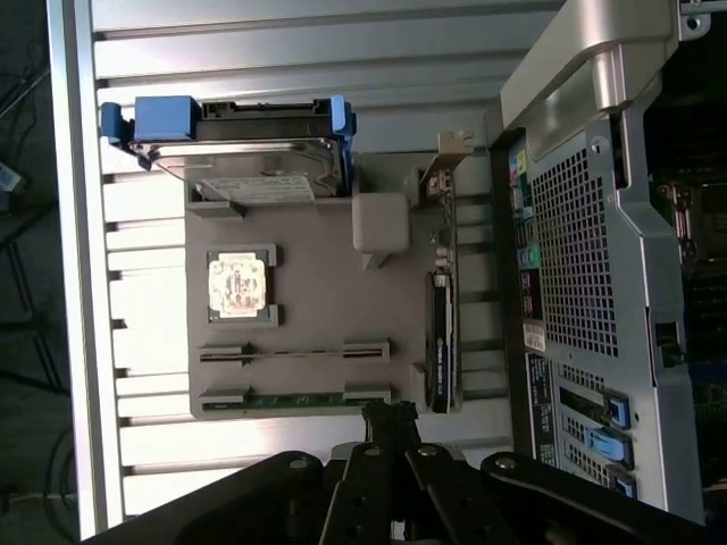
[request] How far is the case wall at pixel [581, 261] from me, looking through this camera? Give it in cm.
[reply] Roughly 25.1 cm
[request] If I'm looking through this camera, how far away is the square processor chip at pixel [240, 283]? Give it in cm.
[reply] Roughly 34.0 cm
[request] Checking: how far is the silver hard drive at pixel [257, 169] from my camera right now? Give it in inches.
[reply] Roughly 9.5 in
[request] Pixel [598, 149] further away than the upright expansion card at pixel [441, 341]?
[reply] No
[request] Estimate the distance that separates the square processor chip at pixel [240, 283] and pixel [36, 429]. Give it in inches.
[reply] Roughly 46.2 in
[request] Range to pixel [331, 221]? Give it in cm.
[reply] Roughly 35.4 cm
